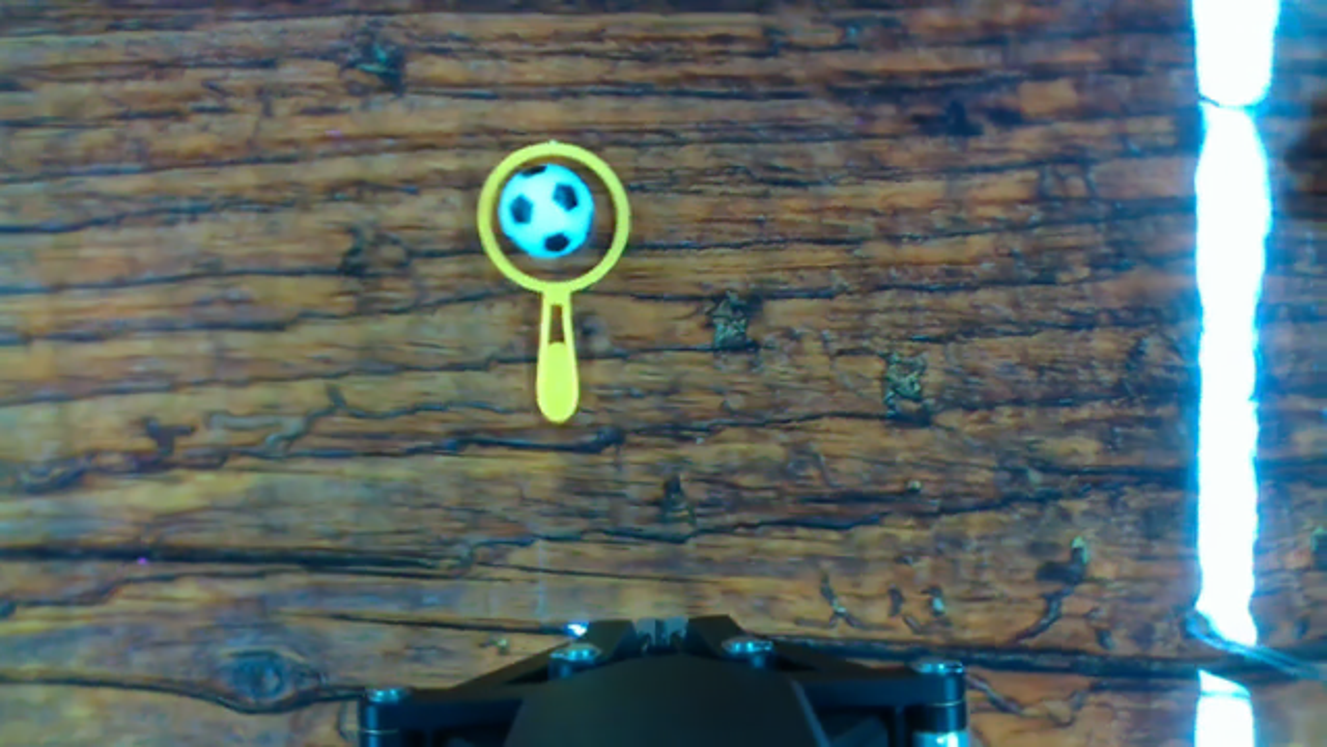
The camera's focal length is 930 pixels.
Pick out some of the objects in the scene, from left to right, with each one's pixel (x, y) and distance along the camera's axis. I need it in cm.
- small soccer ball: [546, 210]; 35.0 cm
- yellow plastic ring wand: [558, 391]; 38.4 cm

